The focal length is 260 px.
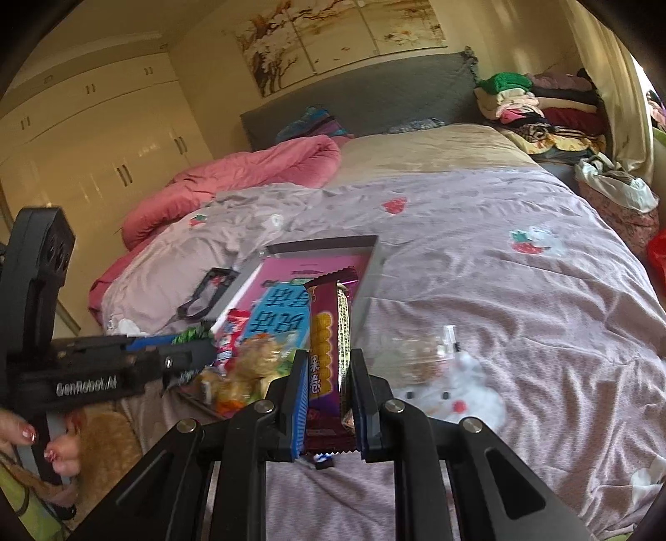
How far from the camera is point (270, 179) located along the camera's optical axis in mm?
882

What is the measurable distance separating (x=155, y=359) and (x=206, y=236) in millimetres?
506

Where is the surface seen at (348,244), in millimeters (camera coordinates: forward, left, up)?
(397, -28, 73)

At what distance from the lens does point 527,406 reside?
5.97 inches

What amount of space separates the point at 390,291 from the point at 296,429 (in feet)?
0.861

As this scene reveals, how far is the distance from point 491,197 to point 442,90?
1.658 m

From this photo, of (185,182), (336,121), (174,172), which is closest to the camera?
(185,182)

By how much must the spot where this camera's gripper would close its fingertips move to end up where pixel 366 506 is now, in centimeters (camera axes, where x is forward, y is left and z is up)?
(1.4, -2.7, -13.0)

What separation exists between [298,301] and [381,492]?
0.866ft

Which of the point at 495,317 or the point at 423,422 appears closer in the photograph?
the point at 423,422

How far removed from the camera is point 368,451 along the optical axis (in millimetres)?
65

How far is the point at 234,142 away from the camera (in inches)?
92.94

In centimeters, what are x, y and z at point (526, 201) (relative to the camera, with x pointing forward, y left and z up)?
(36.1, -37.9, 17.2)

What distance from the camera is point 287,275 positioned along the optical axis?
0.419 meters

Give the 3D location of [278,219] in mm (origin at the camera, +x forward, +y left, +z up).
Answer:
(615, 130, 178)

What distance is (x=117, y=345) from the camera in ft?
0.462

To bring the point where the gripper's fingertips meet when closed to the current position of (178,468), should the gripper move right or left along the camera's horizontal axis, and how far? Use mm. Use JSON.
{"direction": "left", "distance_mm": 41}

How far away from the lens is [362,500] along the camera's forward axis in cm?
14.8

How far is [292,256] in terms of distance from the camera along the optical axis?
448 millimetres

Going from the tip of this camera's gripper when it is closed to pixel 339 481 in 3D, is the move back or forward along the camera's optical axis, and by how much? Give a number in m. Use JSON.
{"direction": "forward", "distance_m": 0.036}

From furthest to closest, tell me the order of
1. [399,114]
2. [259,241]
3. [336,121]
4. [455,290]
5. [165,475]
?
[336,121] > [399,114] > [259,241] > [455,290] > [165,475]

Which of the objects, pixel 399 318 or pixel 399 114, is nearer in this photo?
pixel 399 318

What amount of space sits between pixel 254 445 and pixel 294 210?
642mm

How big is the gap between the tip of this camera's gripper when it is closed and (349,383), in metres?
0.024

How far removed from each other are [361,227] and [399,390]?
1.070 feet

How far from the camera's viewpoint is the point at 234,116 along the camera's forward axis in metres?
2.140

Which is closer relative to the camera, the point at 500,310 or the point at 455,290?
the point at 500,310
